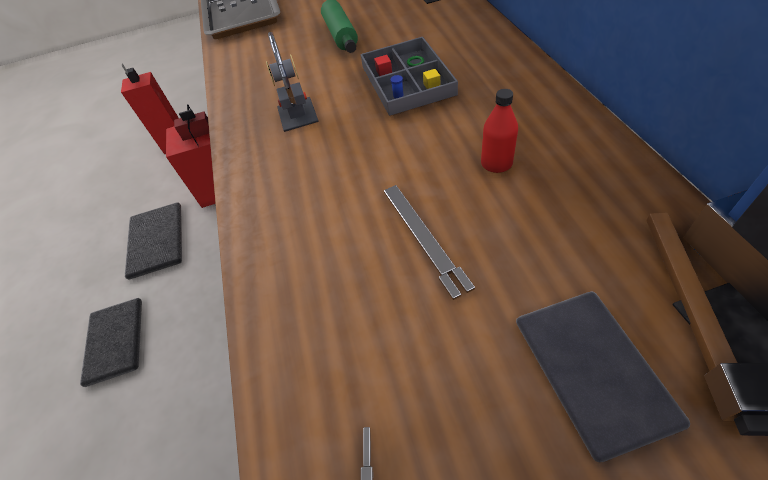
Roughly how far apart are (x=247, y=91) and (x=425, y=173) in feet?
2.00

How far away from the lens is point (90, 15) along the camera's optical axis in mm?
3418

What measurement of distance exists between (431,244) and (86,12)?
4.02m

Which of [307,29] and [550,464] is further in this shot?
[307,29]

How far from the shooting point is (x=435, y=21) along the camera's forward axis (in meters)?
1.30

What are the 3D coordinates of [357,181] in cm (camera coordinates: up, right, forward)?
(12.7, -5.7, 92.4)

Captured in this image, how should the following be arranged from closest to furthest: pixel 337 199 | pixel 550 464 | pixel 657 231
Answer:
pixel 550 464 → pixel 657 231 → pixel 337 199

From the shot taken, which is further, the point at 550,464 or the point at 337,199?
the point at 337,199

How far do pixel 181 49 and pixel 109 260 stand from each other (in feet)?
6.53

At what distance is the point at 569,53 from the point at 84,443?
1999mm

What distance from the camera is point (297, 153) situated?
100.5 centimetres

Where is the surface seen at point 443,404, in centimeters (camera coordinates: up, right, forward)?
(-24.0, 8.7, 62.4)

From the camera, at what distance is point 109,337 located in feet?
5.75

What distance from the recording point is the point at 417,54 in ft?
3.87

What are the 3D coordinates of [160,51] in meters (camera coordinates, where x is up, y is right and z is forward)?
(1.455, -1.725, 3.293)

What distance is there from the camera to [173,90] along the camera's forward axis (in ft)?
9.59

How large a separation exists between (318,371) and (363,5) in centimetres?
123.7

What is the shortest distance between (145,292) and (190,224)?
39.6 centimetres

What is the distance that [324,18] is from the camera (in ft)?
4.31

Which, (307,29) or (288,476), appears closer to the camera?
(288,476)

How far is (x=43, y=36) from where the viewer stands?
11.245 ft

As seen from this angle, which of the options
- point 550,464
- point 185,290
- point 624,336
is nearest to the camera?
point 550,464

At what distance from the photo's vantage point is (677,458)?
0.55 m
